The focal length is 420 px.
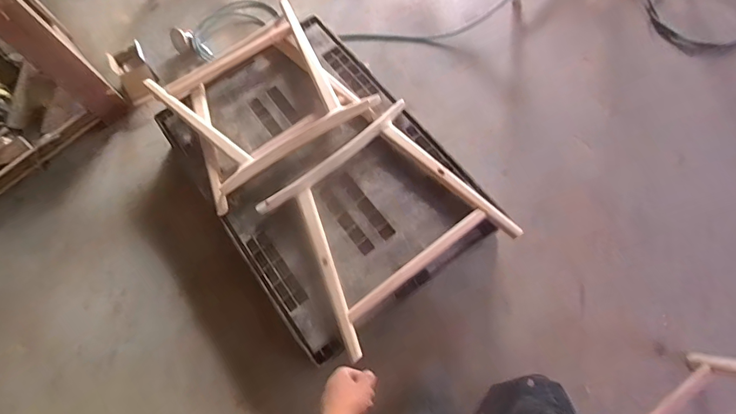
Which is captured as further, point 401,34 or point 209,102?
point 401,34

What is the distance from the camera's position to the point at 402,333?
1.32 metres

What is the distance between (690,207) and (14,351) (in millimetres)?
2341

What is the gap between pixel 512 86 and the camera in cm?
181.1

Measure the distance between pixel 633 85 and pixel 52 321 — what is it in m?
2.38

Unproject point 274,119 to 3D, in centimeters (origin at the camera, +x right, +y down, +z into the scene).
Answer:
(-36.4, -34.1, 165.4)

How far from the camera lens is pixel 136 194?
5.311 feet

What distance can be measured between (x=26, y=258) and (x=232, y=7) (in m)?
1.38

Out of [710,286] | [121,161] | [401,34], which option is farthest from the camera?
[401,34]

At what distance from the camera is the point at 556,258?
1.39 m

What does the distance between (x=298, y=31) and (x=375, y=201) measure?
2.497 feet

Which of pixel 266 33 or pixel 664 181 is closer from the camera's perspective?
pixel 664 181

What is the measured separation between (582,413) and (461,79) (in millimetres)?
1318

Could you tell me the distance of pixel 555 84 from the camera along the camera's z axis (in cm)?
176.8

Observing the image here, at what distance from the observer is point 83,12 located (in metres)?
1.99

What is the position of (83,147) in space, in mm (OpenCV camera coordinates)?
(-1187, -249, 1766)

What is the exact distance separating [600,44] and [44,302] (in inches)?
92.85

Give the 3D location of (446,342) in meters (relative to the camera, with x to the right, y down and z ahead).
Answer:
(0.249, 0.432, 1.350)

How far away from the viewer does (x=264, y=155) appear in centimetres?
152.7

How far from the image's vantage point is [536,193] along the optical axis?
1.54m

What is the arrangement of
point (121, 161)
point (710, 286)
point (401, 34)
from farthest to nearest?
point (401, 34) > point (121, 161) > point (710, 286)

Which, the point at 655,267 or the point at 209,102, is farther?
the point at 209,102

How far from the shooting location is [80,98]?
1.70 meters
